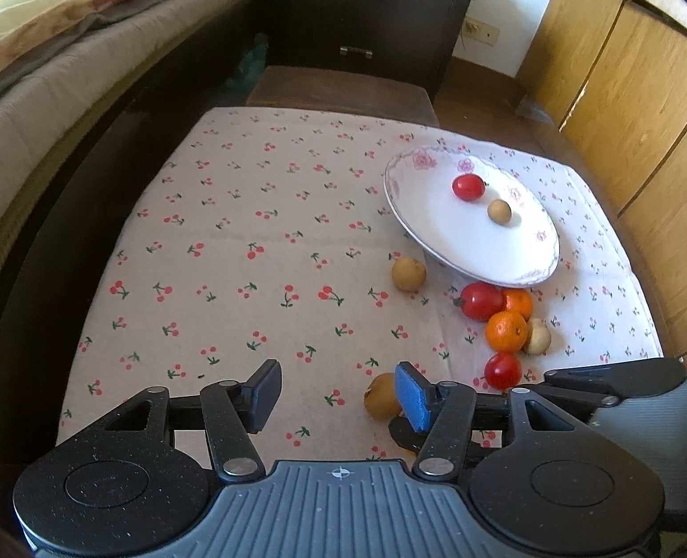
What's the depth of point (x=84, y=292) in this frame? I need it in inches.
roughly 8.1 inches
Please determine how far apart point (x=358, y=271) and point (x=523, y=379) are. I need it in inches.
roughly 6.2 inches
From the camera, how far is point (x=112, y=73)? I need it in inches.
roughly 8.5 inches
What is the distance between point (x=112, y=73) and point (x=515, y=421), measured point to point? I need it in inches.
roughly 15.0 inches
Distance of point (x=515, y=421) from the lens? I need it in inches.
roughly 2.8 inches
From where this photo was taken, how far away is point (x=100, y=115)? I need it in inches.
roughly 9.1 inches
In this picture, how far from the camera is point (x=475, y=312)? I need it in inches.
roughly 9.3 inches
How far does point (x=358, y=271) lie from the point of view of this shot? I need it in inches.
roughly 10.1 inches
